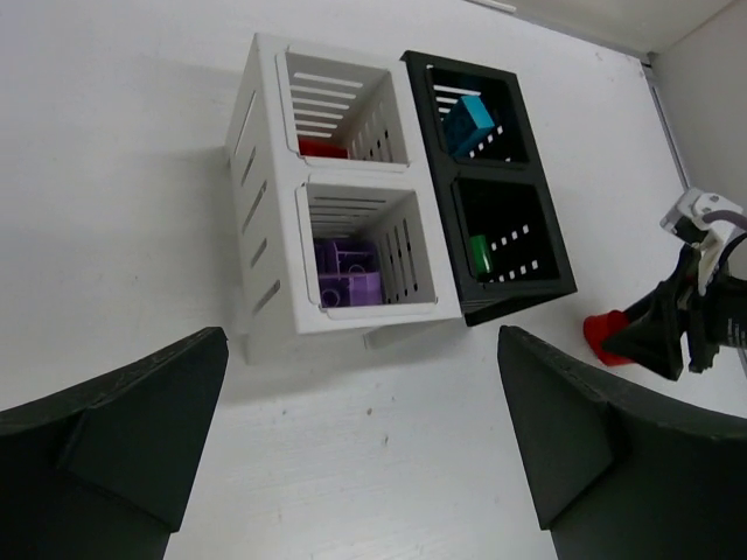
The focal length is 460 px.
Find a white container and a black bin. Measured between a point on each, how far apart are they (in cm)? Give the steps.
White container: pixel (335, 96), depth ≈ 33.0 cm
Black bin: pixel (491, 189), depth ≈ 33.6 cm
Offset in the image plane ≈ 13.3 cm
Depth offset = 33.6 - 33.0 = 0.6 cm
Distance = sqrt(offset in the image plane^2 + depth offset^2) = sqrt(13.3^2 + 0.6^2) = 13.3 cm
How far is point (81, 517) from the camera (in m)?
0.08
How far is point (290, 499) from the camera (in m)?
0.33
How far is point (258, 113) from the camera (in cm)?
27.8
